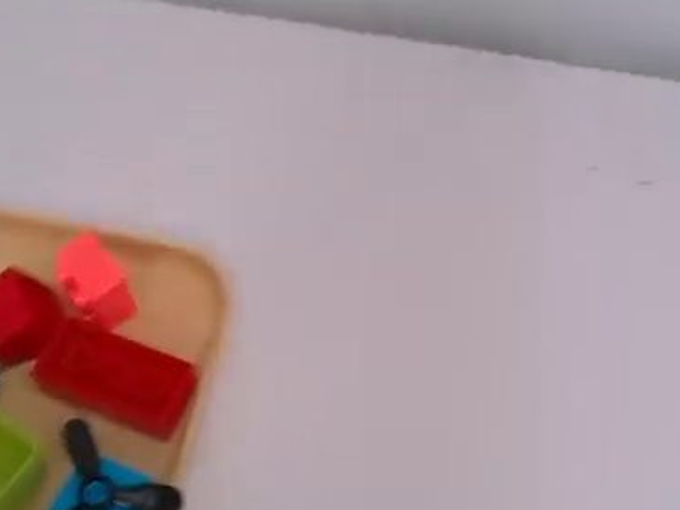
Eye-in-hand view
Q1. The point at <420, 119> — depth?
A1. about 43.7 cm

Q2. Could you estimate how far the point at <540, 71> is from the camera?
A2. about 47.0 cm

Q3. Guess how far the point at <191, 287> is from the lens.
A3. about 35.6 cm

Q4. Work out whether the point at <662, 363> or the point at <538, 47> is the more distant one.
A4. the point at <538, 47>

